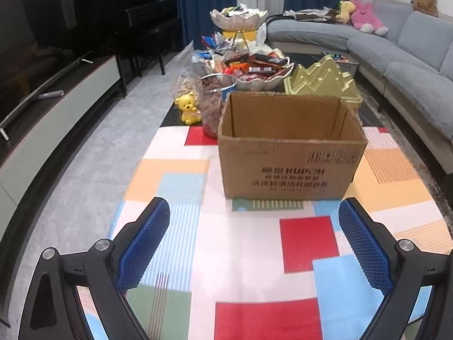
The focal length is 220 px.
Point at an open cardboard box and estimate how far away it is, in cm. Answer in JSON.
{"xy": [288, 159], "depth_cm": 33.7}
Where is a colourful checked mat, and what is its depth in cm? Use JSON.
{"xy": [307, 238], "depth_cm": 34.2}
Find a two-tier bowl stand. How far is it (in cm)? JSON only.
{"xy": [247, 66], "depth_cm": 63.2}
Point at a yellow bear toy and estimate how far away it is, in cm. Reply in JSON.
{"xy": [188, 109], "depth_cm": 58.1}
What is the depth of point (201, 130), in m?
0.585
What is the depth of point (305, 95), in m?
0.426
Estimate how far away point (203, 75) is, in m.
0.673
